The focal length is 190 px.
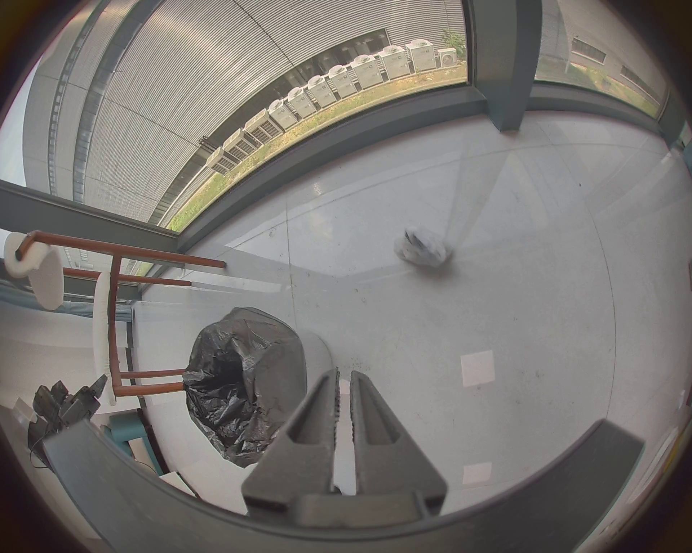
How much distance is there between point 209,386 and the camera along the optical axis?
0.278 metres

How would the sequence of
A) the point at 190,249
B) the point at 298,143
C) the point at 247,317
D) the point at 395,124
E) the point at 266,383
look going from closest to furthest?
the point at 266,383 → the point at 247,317 → the point at 395,124 → the point at 298,143 → the point at 190,249

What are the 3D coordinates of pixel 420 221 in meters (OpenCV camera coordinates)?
(0.161, -0.119, 0.373)

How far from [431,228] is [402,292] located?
0.487 ft

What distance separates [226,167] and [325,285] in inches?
20.70

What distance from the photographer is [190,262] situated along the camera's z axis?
0.517 meters

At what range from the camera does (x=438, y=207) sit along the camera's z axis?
359 millimetres

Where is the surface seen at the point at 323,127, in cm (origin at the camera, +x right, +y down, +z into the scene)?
(-5.9, -42.2, 43.8)

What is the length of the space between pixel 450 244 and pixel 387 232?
0.136 metres

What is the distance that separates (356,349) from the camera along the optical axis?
0.400 meters

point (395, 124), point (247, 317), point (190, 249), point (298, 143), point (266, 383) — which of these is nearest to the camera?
point (266, 383)

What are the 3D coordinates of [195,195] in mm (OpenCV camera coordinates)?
(-593, -324, 583)

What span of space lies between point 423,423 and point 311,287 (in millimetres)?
408

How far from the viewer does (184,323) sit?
76.6cm

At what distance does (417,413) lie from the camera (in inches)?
12.84

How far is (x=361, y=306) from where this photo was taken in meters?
0.406

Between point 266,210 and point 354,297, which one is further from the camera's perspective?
point 266,210

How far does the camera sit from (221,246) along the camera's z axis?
2.188 ft

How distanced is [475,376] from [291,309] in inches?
17.92

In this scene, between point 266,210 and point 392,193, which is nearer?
point 392,193

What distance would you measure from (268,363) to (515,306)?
17.16 inches

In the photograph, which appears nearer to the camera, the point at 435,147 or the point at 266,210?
the point at 435,147

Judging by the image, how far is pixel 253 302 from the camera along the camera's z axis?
54.8cm
